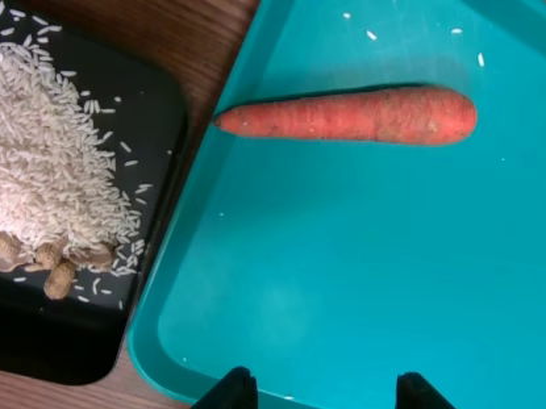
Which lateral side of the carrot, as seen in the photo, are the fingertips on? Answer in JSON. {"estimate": "left"}
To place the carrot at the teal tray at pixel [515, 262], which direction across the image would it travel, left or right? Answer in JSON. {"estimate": "right"}
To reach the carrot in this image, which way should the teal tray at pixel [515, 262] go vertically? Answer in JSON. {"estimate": "up"}
